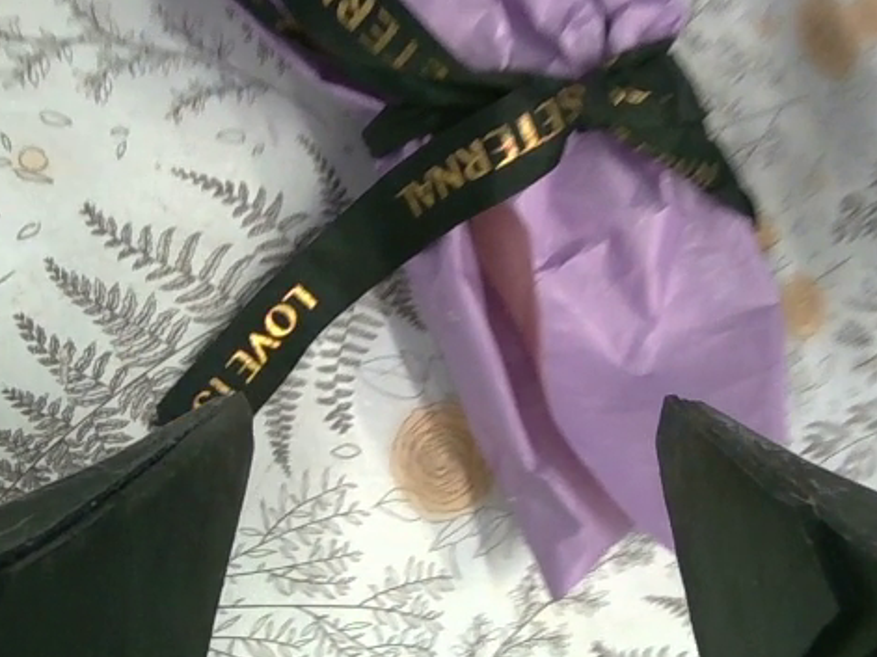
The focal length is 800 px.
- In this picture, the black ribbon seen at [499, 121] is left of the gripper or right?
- Right
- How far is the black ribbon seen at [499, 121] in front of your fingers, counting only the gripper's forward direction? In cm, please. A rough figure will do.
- 10 centimetres
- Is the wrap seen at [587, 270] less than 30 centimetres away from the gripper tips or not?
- Yes
